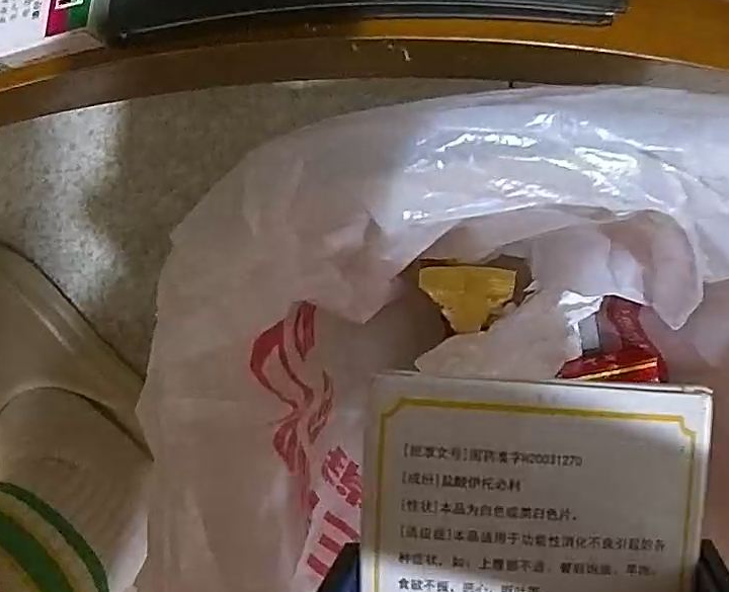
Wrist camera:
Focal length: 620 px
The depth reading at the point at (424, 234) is 14 centimeters.
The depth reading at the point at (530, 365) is 26 centimeters.
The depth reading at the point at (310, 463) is 19 centimeters.
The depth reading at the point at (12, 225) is 35 centimeters.
